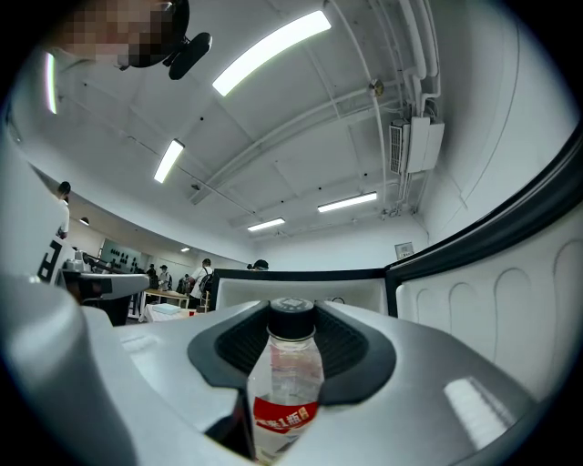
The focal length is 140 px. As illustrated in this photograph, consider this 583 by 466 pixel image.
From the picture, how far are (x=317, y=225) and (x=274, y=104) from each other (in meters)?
3.486

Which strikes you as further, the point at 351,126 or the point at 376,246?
the point at 376,246

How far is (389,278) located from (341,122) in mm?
2323

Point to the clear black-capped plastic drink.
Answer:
(285,387)

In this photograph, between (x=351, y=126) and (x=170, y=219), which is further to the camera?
(x=170, y=219)

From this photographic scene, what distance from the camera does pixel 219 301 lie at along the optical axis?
10.91 inches

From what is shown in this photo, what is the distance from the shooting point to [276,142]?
219.5cm

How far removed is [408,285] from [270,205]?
12.829 feet

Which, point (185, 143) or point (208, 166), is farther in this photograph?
point (208, 166)

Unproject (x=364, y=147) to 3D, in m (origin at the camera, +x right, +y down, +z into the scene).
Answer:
(1.332, -1.543, 2.134)

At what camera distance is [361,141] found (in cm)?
203.2

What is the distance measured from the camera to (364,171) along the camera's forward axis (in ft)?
8.601

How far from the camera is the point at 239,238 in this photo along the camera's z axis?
4.953 m

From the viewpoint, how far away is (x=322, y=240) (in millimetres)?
4283

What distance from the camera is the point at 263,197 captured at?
3.585 m

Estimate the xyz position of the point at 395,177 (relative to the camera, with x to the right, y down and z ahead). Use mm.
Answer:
(2303, -1199, 2533)

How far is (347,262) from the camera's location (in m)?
3.700

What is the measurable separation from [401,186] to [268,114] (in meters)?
2.897
